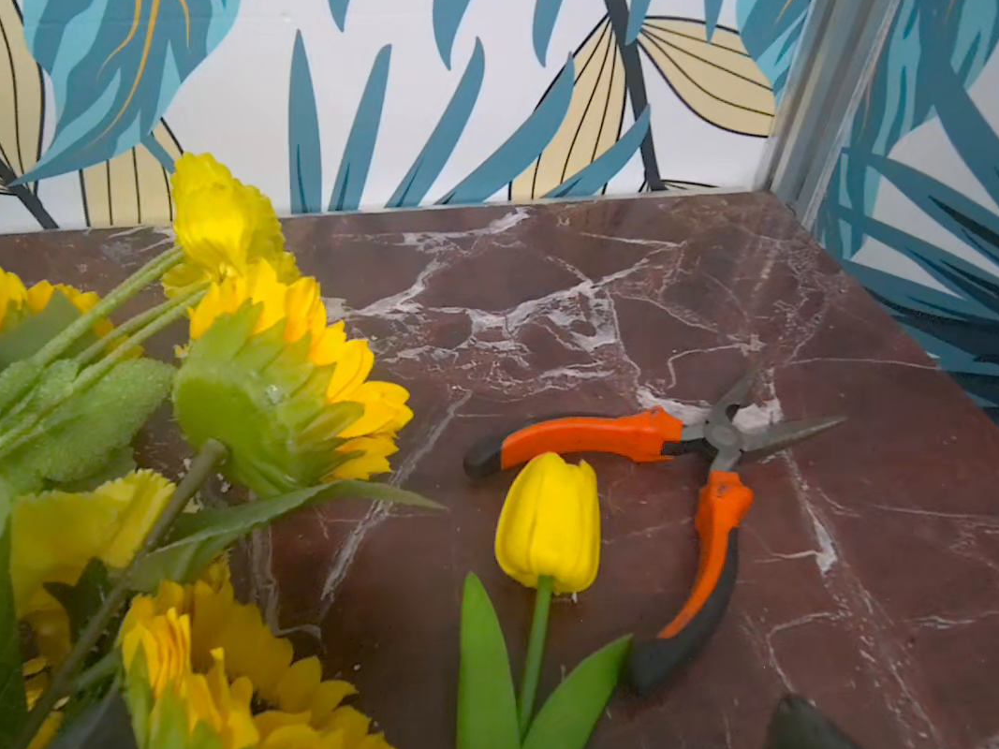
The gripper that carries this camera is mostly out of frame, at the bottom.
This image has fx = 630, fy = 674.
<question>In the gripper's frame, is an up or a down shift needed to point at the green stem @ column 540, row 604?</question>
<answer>down</answer>
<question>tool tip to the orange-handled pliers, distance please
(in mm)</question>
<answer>189 mm</answer>
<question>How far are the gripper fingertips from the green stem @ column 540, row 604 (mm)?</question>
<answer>121 mm</answer>
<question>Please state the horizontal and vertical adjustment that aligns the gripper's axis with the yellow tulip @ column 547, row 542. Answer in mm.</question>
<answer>32 mm to the right, 56 mm down</answer>
